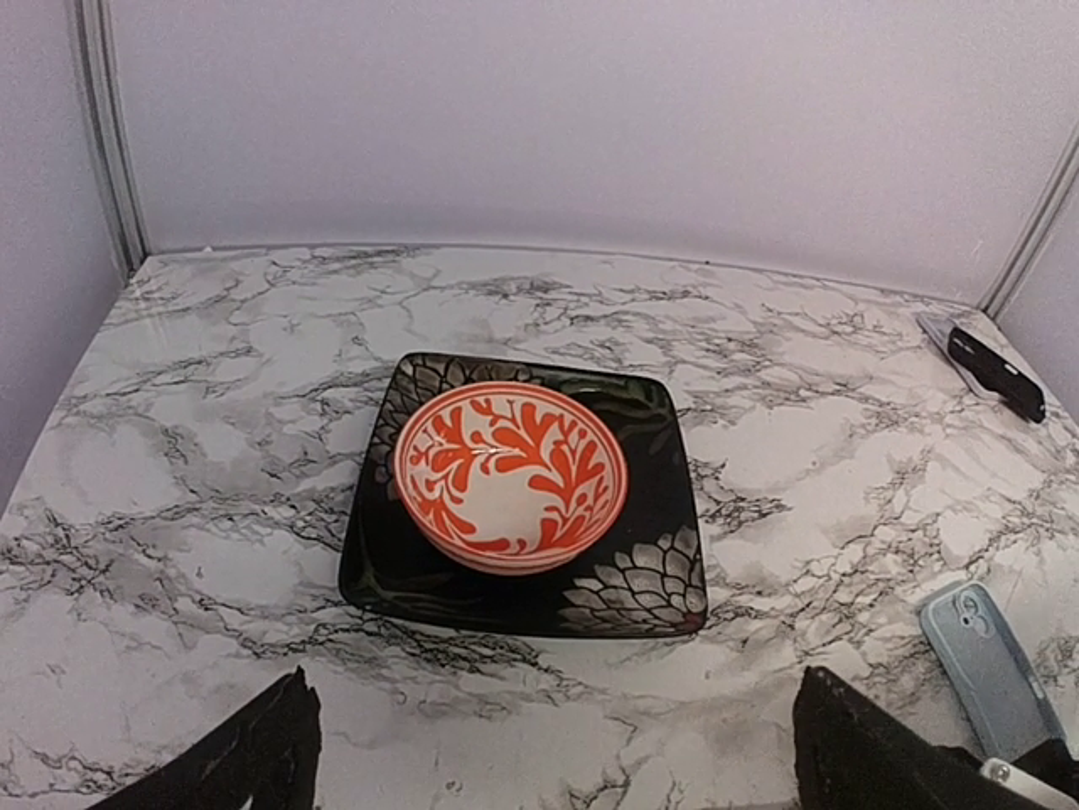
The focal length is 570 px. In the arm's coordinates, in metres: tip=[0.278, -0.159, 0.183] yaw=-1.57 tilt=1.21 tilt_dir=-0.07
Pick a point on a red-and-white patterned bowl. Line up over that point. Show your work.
Red-and-white patterned bowl: pixel (511, 473)
Going straight down, the gripper lands at: (493, 803)
Error right in the picture ≈ 0.001 m
Error up in the picture ≈ 0.177 m
Picture right, in the arm's axes = (cos(yaw), sin(yaw)) = (cos(-1.57), sin(-1.57)) = (0.001, -1.000)
Picture up, in the arm's axes = (-sin(yaw), cos(yaw)) = (1.000, 0.001)
Move = error right · picture right + error up · picture up = 0.001 · (0.001, -1.000) + 0.177 · (1.000, 0.001) = (0.177, -0.001) m
Target = tip + move = (0.278, -0.159) + (0.177, -0.001) = (0.455, -0.160) m
Length of the move = √(0.177² + (-0.001)²) = 0.177 m
Lined up before moving (within 0.02 m)? 0.177 ≥ 0.02, so no
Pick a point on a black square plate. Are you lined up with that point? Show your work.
Black square plate: pixel (634, 583)
Going straight down, the gripper lands at: (493, 803)
Error right in the picture ≈ 0.072 m
Error up in the picture ≈ 0.119 m
Picture right, in the arm's axes = (cos(yaw), sin(yaw)) = (cos(-1.57), sin(-1.57)) = (0.001, -1.000)
Picture up, in the arm's axes = (-sin(yaw), cos(yaw)) = (1.000, 0.001)
Move = error right · picture right + error up · picture up = 0.072 · (0.001, -1.000) + 0.119 · (1.000, 0.001) = (0.119, -0.072) m
Target = tip + move = (0.278, -0.159) + (0.119, -0.072) = (0.397, -0.231) m
Length of the move = √(0.119² + (-0.072)²) = 0.139 m
Lined up (within 0.02 m)? 0.139 ≥ 0.02, so no
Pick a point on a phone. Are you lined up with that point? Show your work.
Phone: pixel (971, 640)
Going straight down, the gripper lands at: (493, 803)
Error right in the picture ≈ 0.323 m
Error up in the picture ≈ 0.071 m
Picture right, in the arm's axes = (cos(yaw), sin(yaw)) = (cos(-1.57), sin(-1.57)) = (0.001, -1.000)
Picture up, in the arm's axes = (-sin(yaw), cos(yaw)) = (1.000, 0.001)
Move = error right · picture right + error up · picture up = 0.323 · (0.001, -1.000) + 0.071 · (1.000, 0.001) = (0.071, -0.323) m
Target = tip + move = (0.278, -0.159) + (0.071, -0.323) = (0.349, -0.482) m
Length of the move = √(0.071² + (-0.323)²) = 0.331 m
Lined up (within 0.02 m)? 0.331 ≥ 0.02, so no
